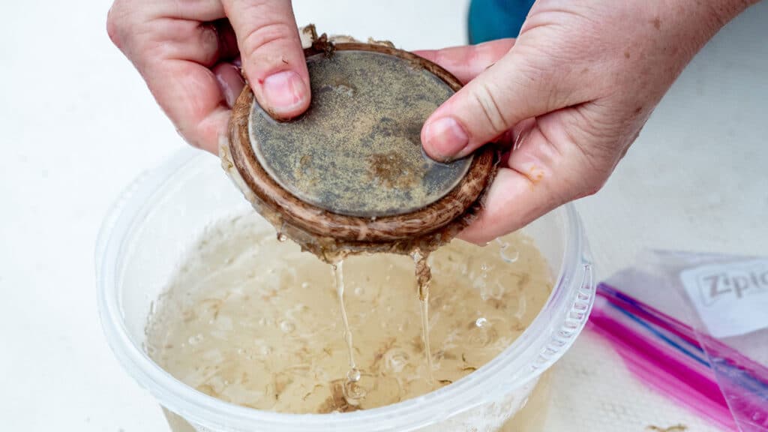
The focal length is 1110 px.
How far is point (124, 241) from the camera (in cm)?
41.5
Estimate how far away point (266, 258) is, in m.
0.481
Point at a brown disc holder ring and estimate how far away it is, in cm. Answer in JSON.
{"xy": [346, 226], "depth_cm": 34.3}
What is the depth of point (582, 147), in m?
0.367
